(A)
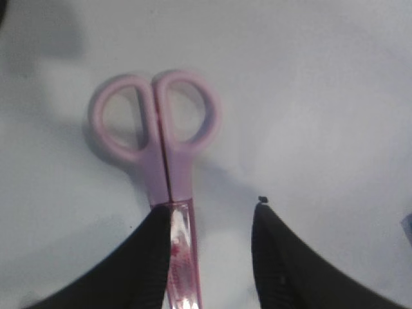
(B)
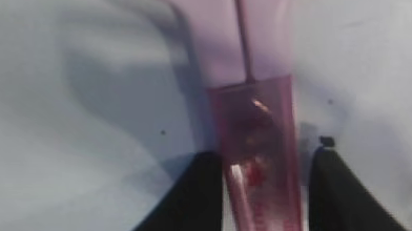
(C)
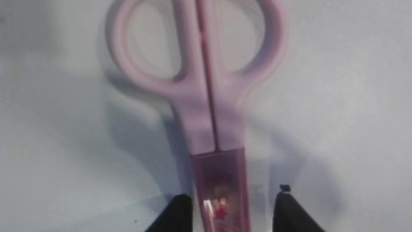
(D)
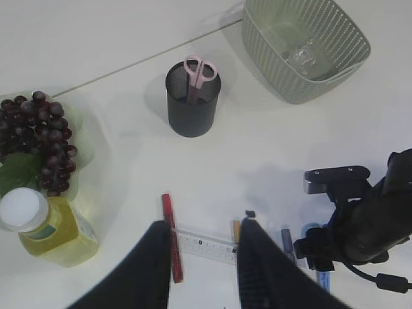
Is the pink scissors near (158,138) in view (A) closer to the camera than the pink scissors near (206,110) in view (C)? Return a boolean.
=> False
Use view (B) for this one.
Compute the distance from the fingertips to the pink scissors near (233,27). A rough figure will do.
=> Approx. 0.04 metres
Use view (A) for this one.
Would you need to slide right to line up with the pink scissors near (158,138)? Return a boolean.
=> False
